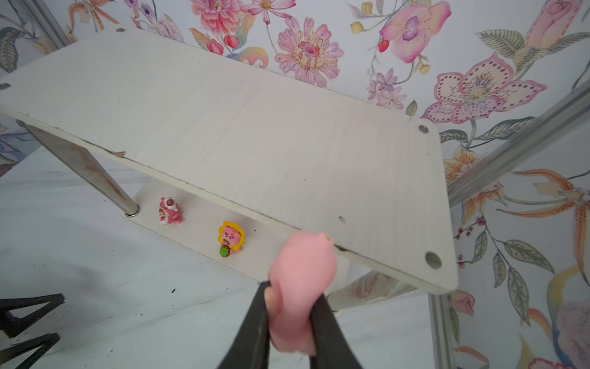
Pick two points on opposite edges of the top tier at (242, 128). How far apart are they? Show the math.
Physical span ≈ 50.0 cm
Endpoints: (56, 51), (449, 215)
Span in pixels = √((449 − 56)² + (215 − 51)²) = 426 px
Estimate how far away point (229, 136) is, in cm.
22.1
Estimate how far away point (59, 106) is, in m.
0.22
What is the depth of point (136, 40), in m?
0.31
